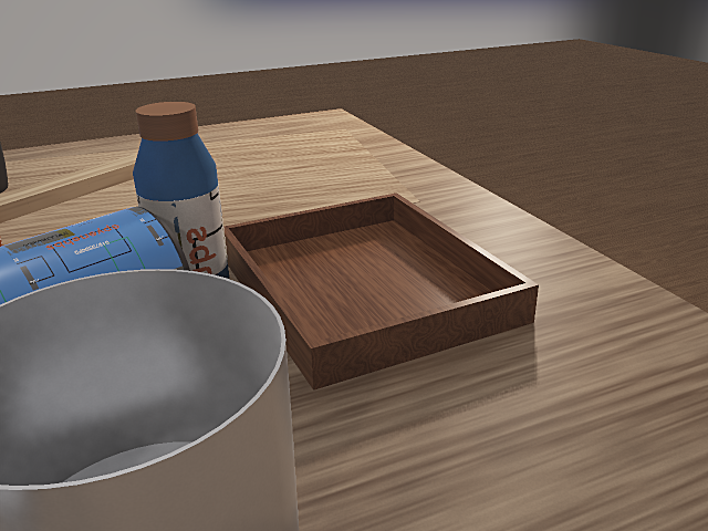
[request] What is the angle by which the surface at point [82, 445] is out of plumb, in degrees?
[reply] 1
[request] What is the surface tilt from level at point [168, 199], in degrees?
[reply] 89
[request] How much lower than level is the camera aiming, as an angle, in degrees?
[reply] 27
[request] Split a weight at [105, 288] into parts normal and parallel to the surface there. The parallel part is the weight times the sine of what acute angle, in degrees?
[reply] 90
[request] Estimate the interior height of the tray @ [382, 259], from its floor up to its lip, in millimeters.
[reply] 18
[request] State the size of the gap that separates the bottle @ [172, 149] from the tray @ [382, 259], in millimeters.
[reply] 4
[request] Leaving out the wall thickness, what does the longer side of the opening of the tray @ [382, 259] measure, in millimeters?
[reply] 142
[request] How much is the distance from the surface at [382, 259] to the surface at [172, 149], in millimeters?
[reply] 142
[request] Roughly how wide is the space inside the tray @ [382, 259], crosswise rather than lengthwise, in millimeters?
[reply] 117
